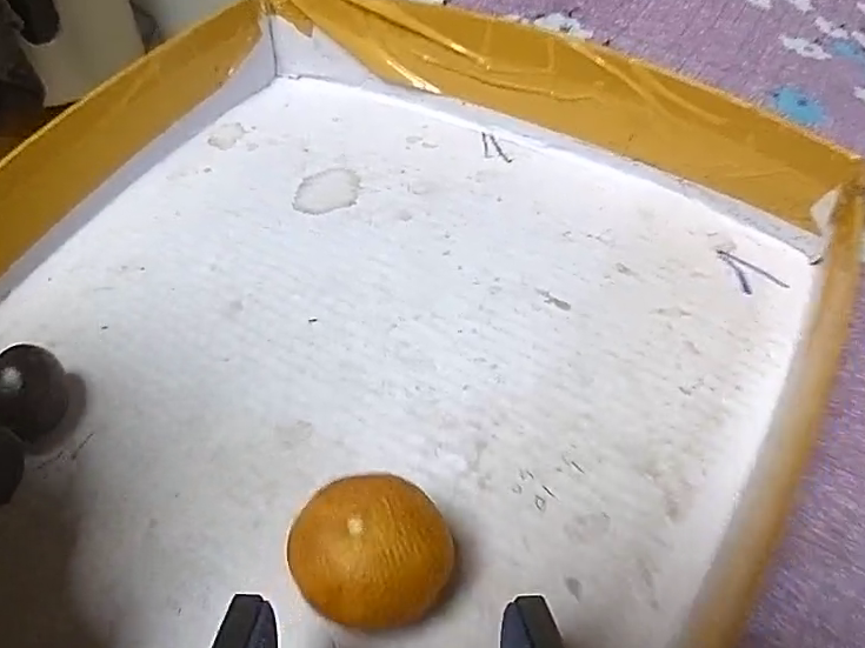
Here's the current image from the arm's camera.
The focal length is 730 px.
**Question:** How far would I have to move to get from the orange near (373, 550) to the tray near (577, 57) in a straight line (inches)? Round it.
**Answer:** 7 inches

**Question:** Who's farther from the camera here, the tray near (577, 57) or the orange near (373, 550)?
**Answer:** the tray

